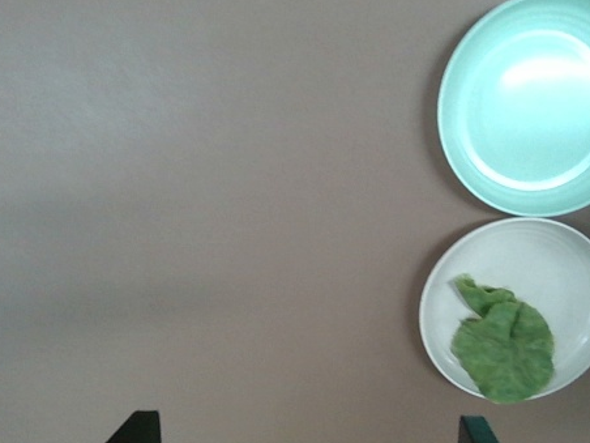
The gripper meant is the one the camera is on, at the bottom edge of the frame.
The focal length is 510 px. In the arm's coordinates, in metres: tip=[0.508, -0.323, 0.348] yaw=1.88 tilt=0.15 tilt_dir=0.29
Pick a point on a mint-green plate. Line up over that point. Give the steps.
Mint-green plate: pixel (548, 109)
Going straight down, the gripper lands at: (333, 227)
Gap right in the image ≈ 0.205 m
Gap up in the image ≈ 0.113 m
Image right, in the arm's axes = (cos(yaw), sin(yaw)) = (cos(1.88), sin(1.88)) = (-0.304, 0.953)
Image up, in the arm's axes = (-sin(yaw), cos(yaw)) = (-0.953, -0.304)
Move = gap right × image right + gap up × image up = 0.205 × (-0.304, 0.953) + 0.113 × (-0.953, -0.304) = (-0.170, 0.161) m
New position = tip + move = (0.508, -0.323) + (-0.170, 0.161) = (0.338, -0.162) m
Length of the move = √((-0.170)² + 0.161²) = 0.234 m
Already lined up (within 0.02 m)? 0.234 ≥ 0.02, so no
